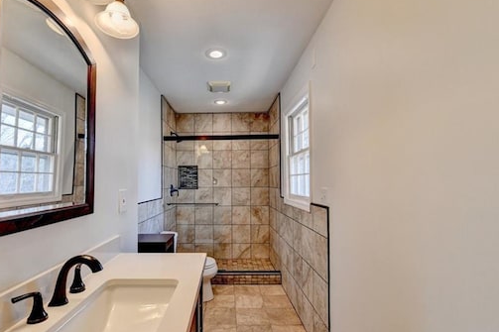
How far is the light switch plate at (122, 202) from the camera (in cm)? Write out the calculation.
Endpoints: (123, 189), (122, 213)
Real span ≈ 14.7 cm
Span in pixels = sqrt((123 - 122)^2 + (213 - 189)^2) = 24 px
Focal length ≈ 250 px
Depth = focal length * real span / span in pixels = 250 * 14.7 / 24 = 153.1 cm
